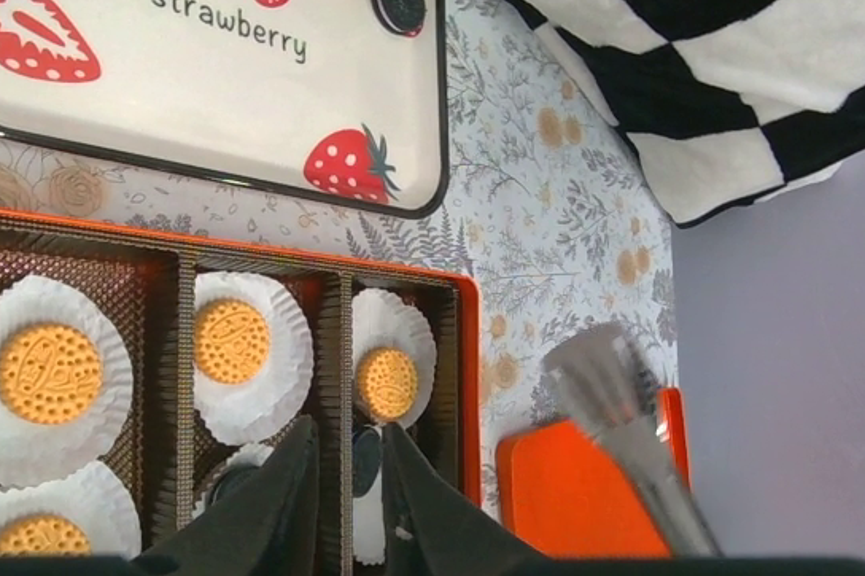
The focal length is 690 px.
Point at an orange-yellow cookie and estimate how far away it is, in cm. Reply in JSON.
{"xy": [46, 366], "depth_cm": 32.4}
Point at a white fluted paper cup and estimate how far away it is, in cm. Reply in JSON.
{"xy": [18, 452], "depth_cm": 31.8}
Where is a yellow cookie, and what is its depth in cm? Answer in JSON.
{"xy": [42, 533], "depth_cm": 31.8}
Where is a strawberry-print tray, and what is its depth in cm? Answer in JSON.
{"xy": [182, 62], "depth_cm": 39.1}
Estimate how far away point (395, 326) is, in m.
0.482
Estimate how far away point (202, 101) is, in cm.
39.8
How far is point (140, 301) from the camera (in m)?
0.362
